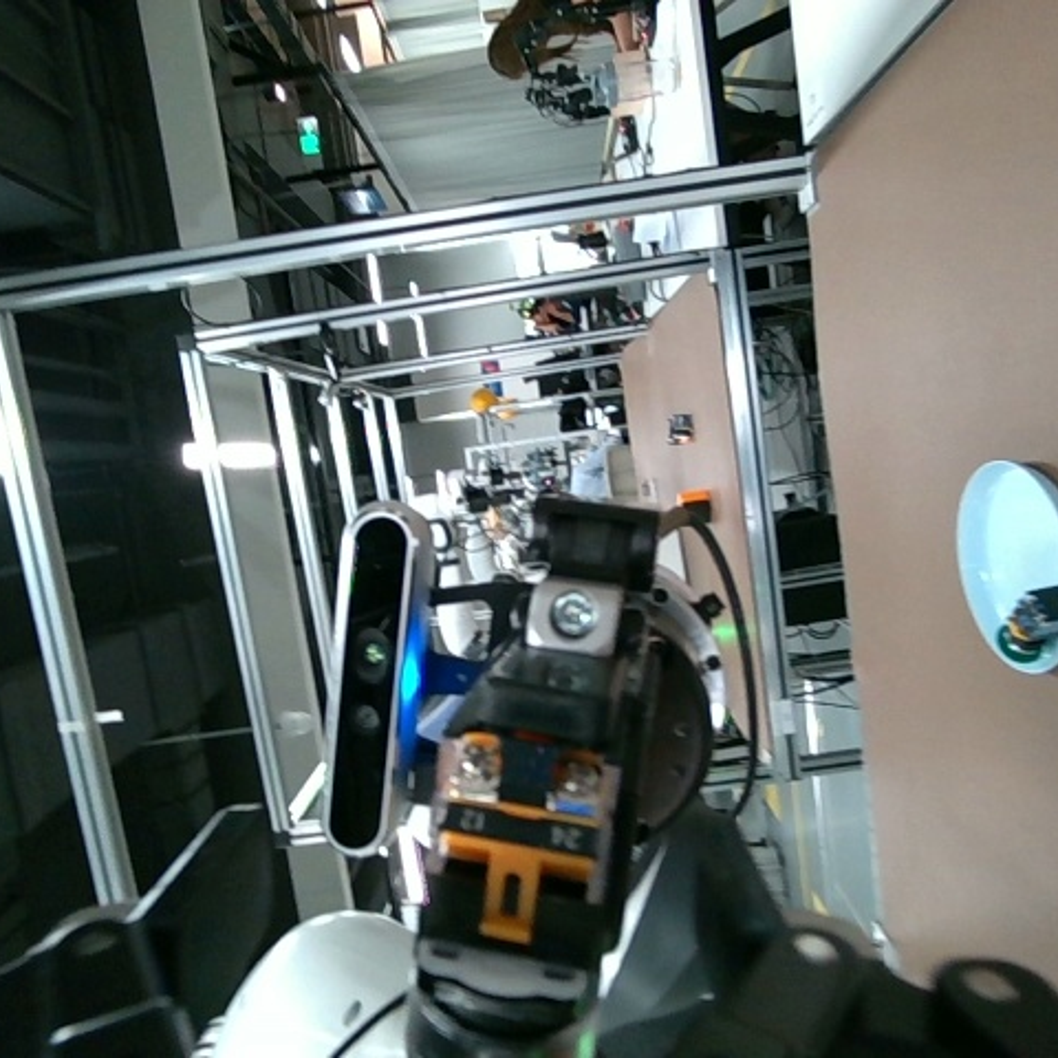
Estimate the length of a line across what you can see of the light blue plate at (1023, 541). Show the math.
Physical size ≈ 18.4 cm
Edges: (999, 462), (1051, 669)
Size in the image = √((1051 − 999)² + (669 − 462)²) = 213 px
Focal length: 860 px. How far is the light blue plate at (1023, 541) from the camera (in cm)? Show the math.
Depth = focal length × physical size / size in the image = 860 × 18.4 / 213 = 74.3 cm
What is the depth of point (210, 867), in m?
0.131
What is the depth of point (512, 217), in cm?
122.9
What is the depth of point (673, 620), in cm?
28.2
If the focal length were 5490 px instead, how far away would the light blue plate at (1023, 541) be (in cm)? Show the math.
Depth = focal length × physical size / size in the image = 5490 × 18.4 / 213 = 474.3 cm
